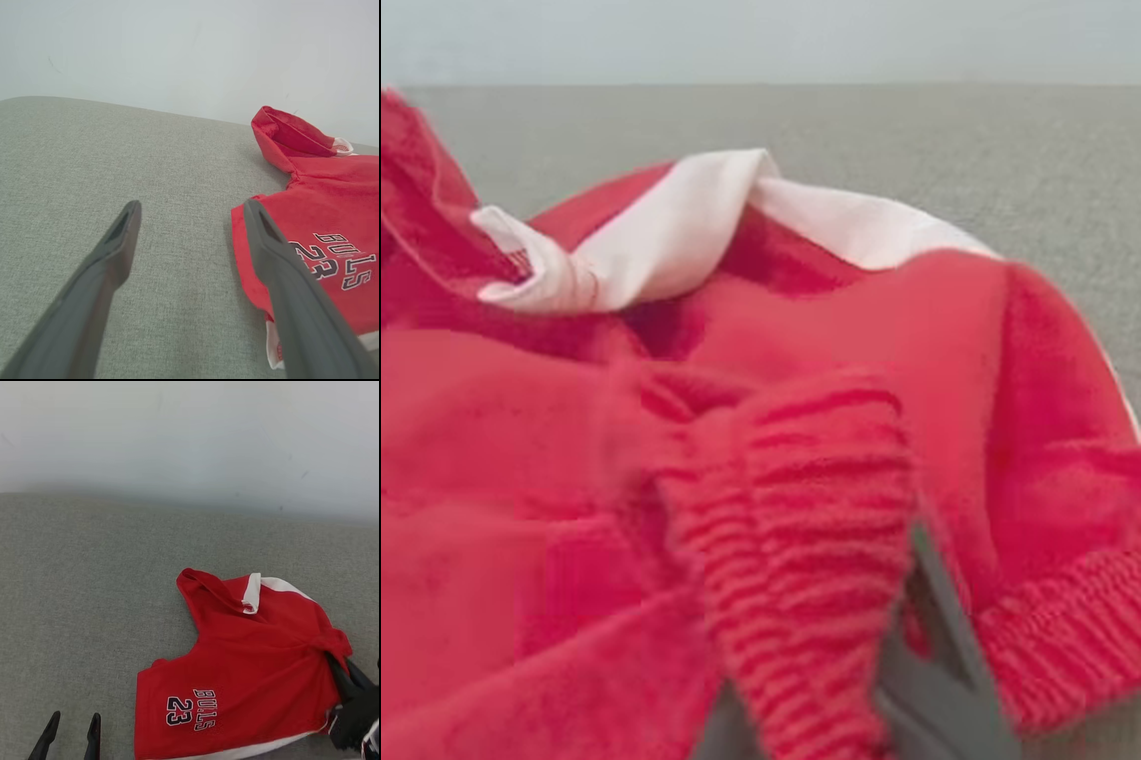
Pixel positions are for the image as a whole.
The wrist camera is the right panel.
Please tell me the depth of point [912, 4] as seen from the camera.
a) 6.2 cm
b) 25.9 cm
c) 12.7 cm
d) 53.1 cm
d
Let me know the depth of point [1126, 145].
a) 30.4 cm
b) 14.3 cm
a
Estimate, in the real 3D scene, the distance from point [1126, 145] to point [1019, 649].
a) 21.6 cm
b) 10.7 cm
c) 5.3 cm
a
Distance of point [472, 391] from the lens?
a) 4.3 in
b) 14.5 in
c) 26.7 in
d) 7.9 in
d
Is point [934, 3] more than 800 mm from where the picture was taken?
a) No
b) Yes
a
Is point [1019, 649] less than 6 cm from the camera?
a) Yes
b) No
b
